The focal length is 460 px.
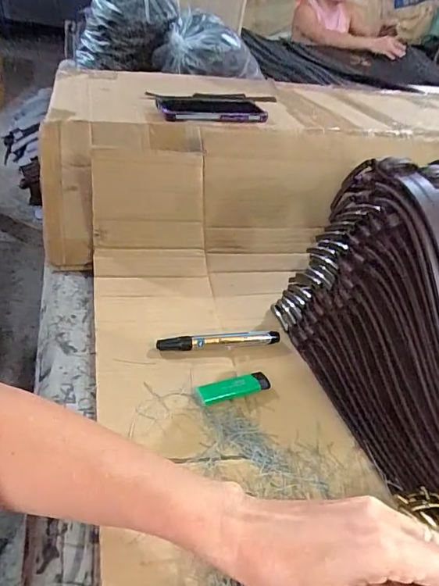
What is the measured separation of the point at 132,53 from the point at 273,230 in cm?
82.5

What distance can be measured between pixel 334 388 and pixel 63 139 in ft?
1.63

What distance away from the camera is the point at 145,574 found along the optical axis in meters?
0.33

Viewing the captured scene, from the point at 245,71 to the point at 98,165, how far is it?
692 mm

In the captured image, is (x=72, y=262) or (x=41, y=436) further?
(x=72, y=262)

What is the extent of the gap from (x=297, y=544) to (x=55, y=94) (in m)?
0.86

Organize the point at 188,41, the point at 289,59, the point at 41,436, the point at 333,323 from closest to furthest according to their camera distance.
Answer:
1. the point at 41,436
2. the point at 333,323
3. the point at 188,41
4. the point at 289,59

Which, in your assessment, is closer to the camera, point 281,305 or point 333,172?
point 281,305

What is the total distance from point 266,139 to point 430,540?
57.3cm

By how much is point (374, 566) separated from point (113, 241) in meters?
0.49

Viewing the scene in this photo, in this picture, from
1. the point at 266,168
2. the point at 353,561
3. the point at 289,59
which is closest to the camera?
the point at 353,561

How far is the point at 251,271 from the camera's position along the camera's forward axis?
2.143ft

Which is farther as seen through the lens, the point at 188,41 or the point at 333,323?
the point at 188,41

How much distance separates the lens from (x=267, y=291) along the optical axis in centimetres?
63.1

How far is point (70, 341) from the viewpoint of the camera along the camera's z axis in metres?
0.51

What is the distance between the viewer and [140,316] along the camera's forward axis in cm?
55.2

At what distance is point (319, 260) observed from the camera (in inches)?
20.10

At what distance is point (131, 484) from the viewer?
0.912ft

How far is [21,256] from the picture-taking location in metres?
2.00

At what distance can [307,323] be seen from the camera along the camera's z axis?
53.6 cm

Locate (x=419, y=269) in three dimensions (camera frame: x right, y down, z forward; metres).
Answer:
(0.184, -0.022, 0.422)

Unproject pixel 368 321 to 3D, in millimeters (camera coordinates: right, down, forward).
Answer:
(151, 29, 465)

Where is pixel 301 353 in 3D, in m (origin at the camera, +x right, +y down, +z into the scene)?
(0.096, 0.071, 0.538)
